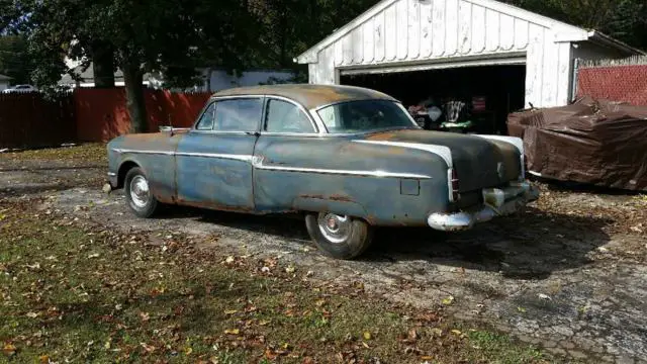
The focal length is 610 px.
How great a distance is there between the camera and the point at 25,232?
7426 mm

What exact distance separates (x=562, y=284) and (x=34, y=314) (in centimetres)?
423

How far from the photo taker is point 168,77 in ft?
65.0

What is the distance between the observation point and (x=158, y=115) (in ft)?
65.3

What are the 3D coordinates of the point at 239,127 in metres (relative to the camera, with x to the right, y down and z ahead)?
(-0.92, -0.59, 6.70)

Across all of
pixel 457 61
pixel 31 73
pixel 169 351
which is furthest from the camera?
pixel 31 73

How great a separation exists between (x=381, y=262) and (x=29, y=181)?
892cm

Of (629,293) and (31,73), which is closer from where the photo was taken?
(629,293)

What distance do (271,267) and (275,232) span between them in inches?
54.1

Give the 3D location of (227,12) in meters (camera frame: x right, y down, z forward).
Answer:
(-2.80, -4.97, 18.02)

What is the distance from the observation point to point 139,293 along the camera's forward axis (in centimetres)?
509

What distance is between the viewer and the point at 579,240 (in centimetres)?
661

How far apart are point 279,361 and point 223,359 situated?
0.36m

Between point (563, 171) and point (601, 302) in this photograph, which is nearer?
point (601, 302)

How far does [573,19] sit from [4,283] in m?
31.0

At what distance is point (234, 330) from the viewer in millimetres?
4316

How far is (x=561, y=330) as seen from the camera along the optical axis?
4254mm

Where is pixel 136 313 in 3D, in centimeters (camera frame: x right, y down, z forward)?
(-141, 100, 466)

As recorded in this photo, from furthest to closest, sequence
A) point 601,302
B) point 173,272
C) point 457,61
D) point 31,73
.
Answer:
point 31,73, point 457,61, point 173,272, point 601,302

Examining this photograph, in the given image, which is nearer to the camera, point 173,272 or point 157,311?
point 157,311

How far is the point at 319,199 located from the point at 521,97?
1352 centimetres

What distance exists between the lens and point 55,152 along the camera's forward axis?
1811cm

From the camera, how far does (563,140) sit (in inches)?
360
